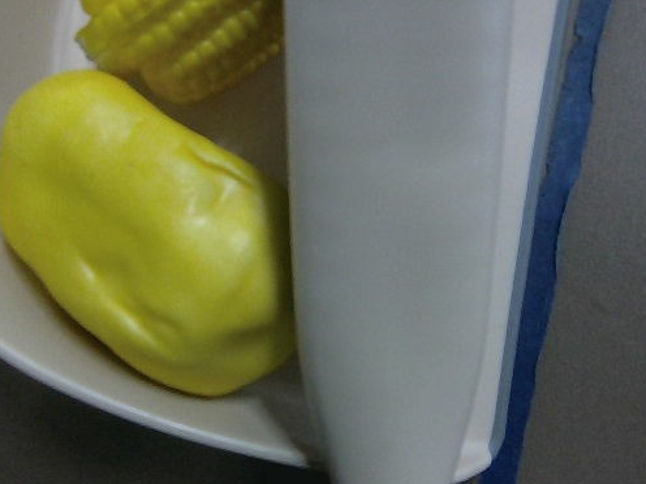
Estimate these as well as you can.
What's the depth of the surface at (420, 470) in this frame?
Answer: Approximately 11.8 centimetres.
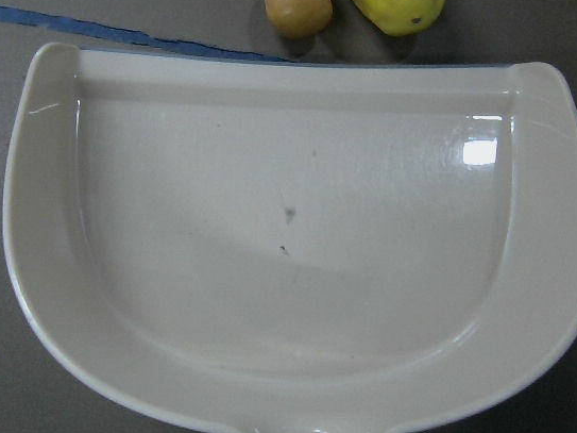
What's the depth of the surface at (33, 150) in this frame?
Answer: Approximately 21.8 centimetres.
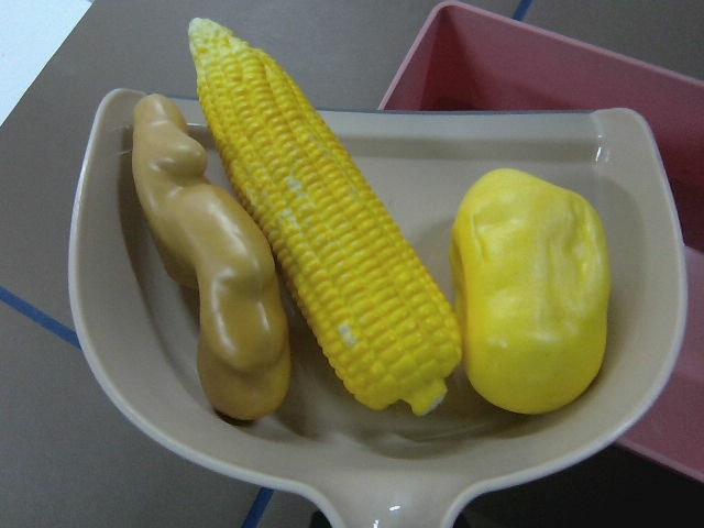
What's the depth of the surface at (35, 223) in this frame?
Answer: Approximately 46.8 centimetres.
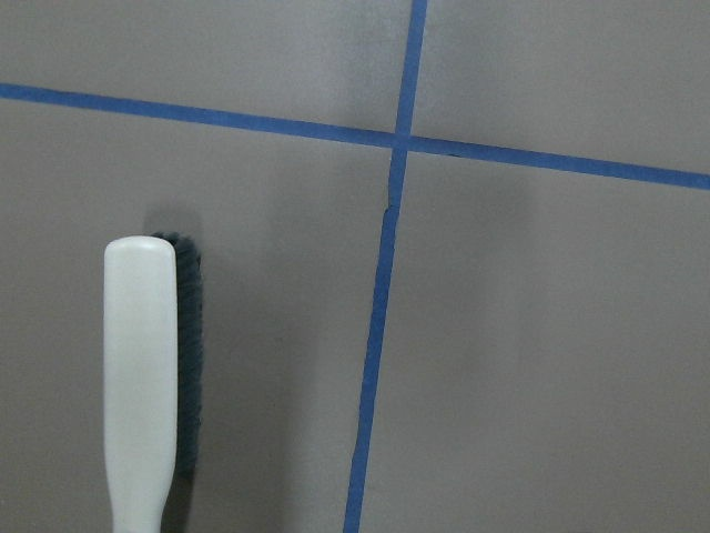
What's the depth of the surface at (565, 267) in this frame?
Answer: Approximately 34.1 centimetres.
